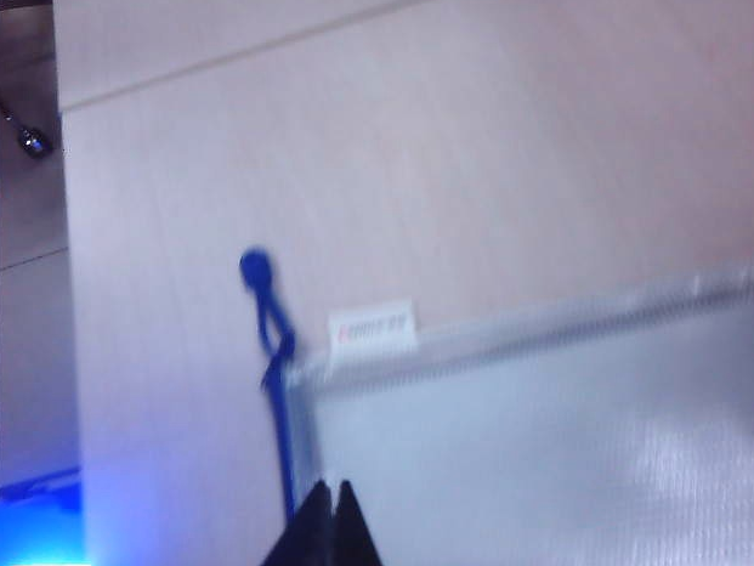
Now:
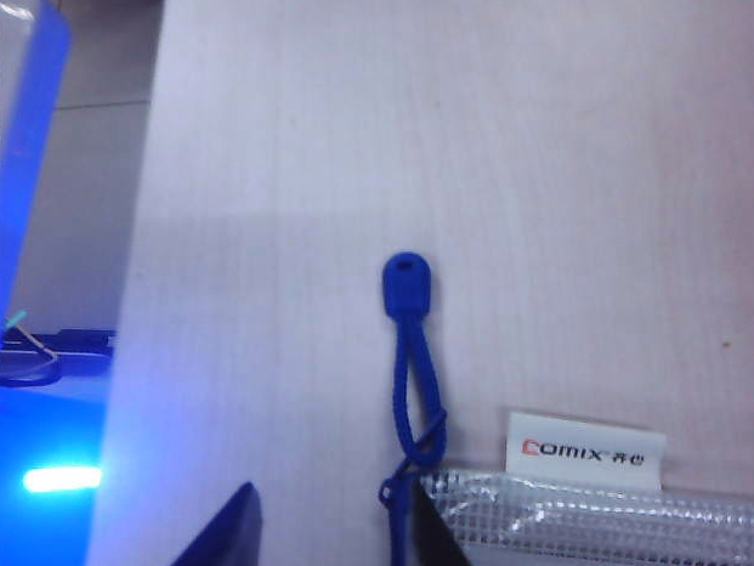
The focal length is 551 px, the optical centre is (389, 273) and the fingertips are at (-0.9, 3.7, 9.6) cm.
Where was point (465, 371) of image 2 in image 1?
[300, 304]
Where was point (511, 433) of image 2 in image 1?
[332, 328]
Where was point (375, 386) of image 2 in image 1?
[248, 333]
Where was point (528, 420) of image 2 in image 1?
[340, 318]
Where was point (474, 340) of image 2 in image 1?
[301, 285]
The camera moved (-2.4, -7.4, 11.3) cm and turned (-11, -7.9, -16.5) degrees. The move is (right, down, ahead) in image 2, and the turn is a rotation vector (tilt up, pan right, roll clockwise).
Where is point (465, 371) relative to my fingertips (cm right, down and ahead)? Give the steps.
In image 1: (300, 304)
Lens distortion: small
With the camera's turn undone = (300, 304) rotated by (11, 7.9, 16.5) degrees = (385, 184)
Shift in y = 184 - 371 = -187 px
Pixels from centre = 184 - 273 = -89 px
Depth = (focal length · move down - pixels from centre · move ahead) / shift = (551 · (-7.4) - (-89) · 11.3) / (-187) = (-4077.4 - (-1005.7)) / (-187) = -3071.7 / (-187) = 16.4 cm
Right of the camera = (x - centre x) · depth / focal length = (465 - 389) · 16.4 / 551 = 2.3 cm
Down from the camera = (y - centre y) · depth / focal length = (371 - 273) · 16.4 / 551 = 2.9 cm
From the fingertips = (right, down, depth) - fingertips = (2.3, 2.9, 16.4) - (-0.9, 3.7, 9.6) = (3.2, -0.8, 6.8) cm
Between the fingers? no
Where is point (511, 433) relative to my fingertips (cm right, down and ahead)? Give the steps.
In image 1: (332, 328)
Lens distortion: small
With the camera's turn undone = (332, 328) rotated by (11, 7.9, 16.5) degrees = (409, 216)
Shift in y = 216 - 433 = -217 px
Pixels from centre = 216 - 273 = -57 px
Depth = (focal length · move down - pixels from centre · move ahead) / shift = (551 · (-7.4) - (-57) · 11.3) / (-217) = (-4077.4 - (-644.1)) / (-217) = -3433.3 / (-217) = 15.8 cm
Right of the camera = (x - centre x) · depth / focal length = (511 - 389) · 15.8 / 551 = 3.5 cm
Down from the camera = (y - centre y) · depth / focal length = (433 - 273) · 15.8 / 551 = 4.6 cm
From the fingertips = (right, down, depth) - fingertips = (3.5, 4.6, 15.8) - (-0.9, 3.7, 9.6) = (4.4, 0.9, 6.2) cm
Between the fingers? no
